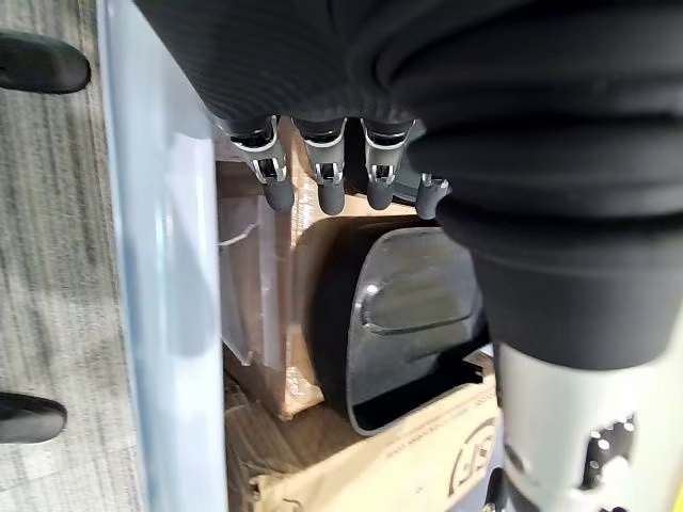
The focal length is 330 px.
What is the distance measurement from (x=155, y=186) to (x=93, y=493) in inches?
30.10

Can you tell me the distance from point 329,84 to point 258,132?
4.9 centimetres

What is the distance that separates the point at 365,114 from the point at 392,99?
20 mm

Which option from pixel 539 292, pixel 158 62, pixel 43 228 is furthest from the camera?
pixel 43 228

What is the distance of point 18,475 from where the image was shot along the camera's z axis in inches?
20.61

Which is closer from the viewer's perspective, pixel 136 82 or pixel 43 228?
pixel 136 82

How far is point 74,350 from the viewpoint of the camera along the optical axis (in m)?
0.543

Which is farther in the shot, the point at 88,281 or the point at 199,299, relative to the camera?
the point at 88,281

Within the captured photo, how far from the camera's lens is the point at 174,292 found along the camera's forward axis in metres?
0.106

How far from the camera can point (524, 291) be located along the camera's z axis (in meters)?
0.055

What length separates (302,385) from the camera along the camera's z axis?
0.784 feet

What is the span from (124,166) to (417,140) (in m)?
0.087

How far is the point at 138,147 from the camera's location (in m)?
0.097

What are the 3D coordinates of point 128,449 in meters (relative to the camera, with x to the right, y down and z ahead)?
(-0.409, 0.326, 0.621)

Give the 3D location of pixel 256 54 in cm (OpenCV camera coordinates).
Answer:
(-1.7, -4.1, 6.3)

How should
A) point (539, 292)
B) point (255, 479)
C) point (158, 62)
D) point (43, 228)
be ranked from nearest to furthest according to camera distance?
point (539, 292) → point (158, 62) → point (255, 479) → point (43, 228)

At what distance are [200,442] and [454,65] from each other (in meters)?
0.135

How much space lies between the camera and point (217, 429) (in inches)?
4.94

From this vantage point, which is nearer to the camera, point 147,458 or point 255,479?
point 147,458

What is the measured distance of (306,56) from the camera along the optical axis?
61mm

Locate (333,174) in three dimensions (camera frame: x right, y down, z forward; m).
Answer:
(-0.008, -0.049, 0.164)

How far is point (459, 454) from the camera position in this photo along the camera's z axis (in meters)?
0.365

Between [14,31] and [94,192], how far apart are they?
0.715 ft
